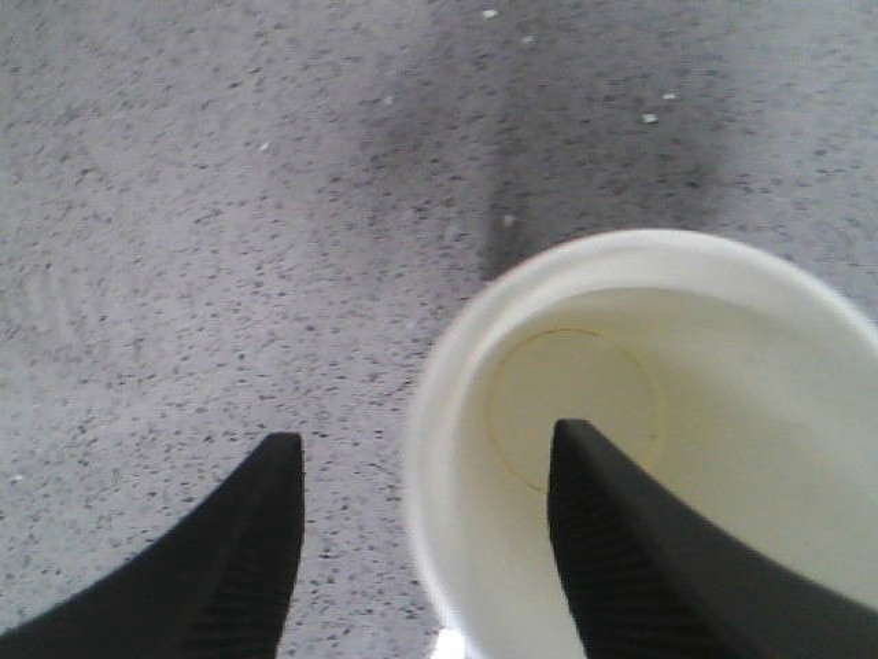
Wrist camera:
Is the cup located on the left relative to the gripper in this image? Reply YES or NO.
NO.
